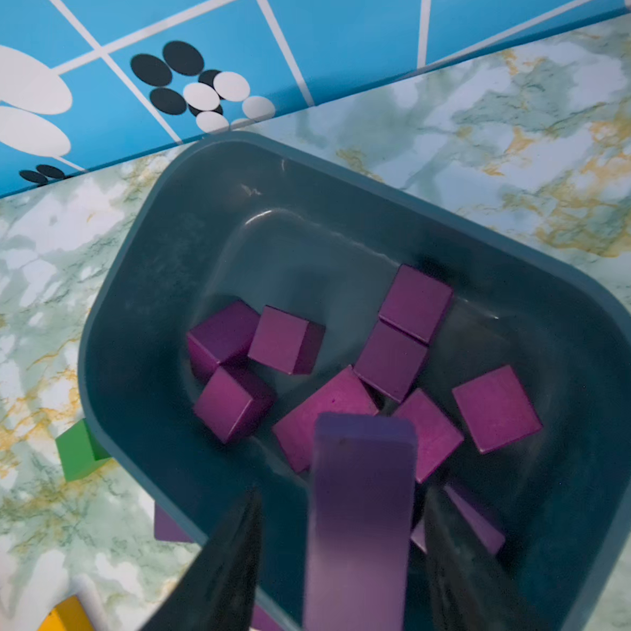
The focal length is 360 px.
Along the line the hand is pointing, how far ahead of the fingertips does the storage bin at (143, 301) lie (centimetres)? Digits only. 13.0
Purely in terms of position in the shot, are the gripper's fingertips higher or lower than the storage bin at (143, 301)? lower
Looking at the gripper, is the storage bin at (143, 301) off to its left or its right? left
